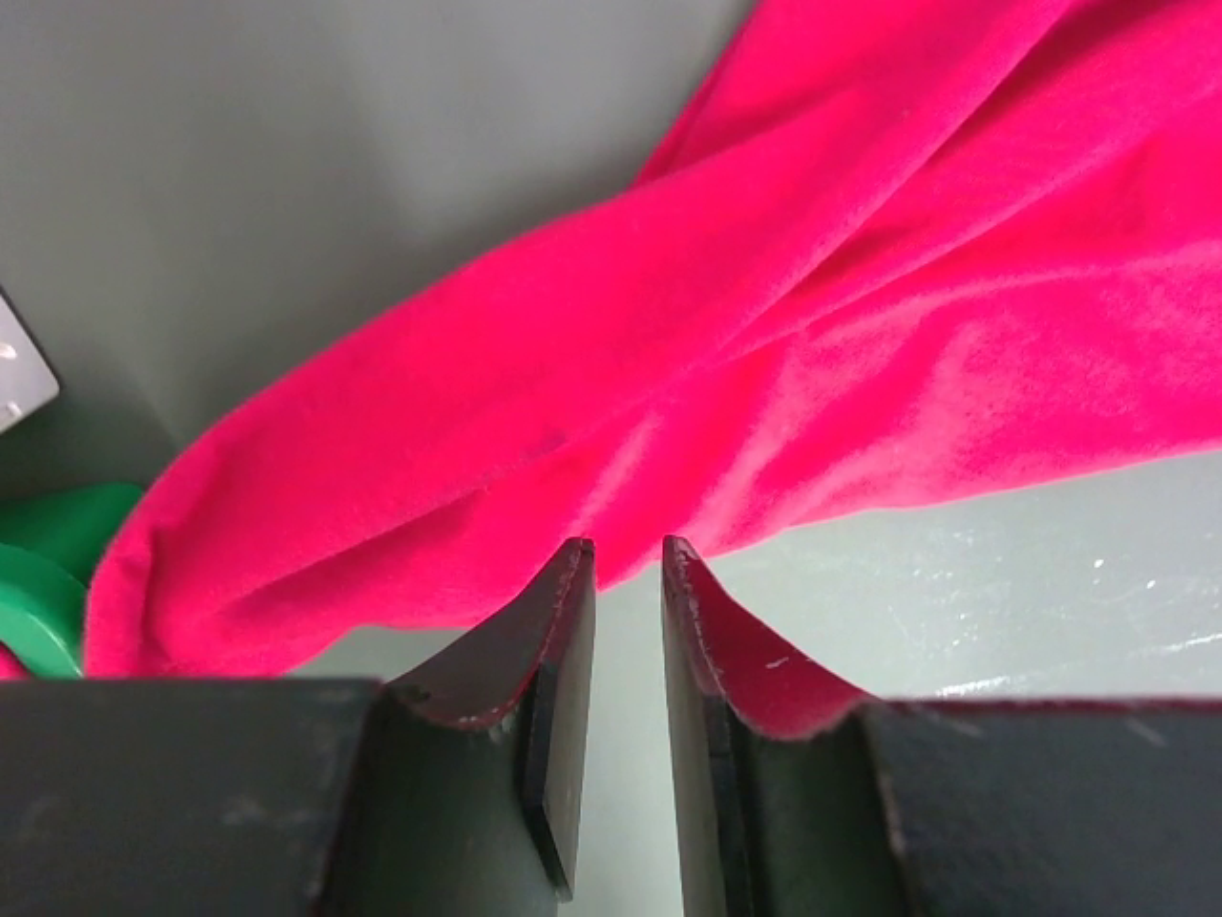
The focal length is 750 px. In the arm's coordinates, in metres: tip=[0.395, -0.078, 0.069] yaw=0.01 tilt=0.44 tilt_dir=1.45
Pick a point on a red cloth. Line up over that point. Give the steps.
Red cloth: at (909, 266)
Where the gripper would land: (617, 471)
Error right in the picture ≈ 0.064 m
Error up in the picture ≈ 0.049 m
Picture right, in the arm's axes = (cos(yaw), sin(yaw)) = (cos(0.01), sin(0.01)) = (1.000, 0.010)
Picture up, in the arm's axes = (-sin(yaw), cos(yaw)) = (-0.010, 1.000)
Move = error right × picture right + error up × picture up = 0.064 × (1.000, 0.010) + 0.049 × (-0.010, 1.000) = (0.064, 0.050) m
Target = tip + move = (0.395, -0.078) + (0.064, 0.050) = (0.459, -0.028) m
Length of the move = √(0.064² + 0.050²) = 0.081 m
Lined up already (within 0.02 m)? 0.081 ≥ 0.02, so no
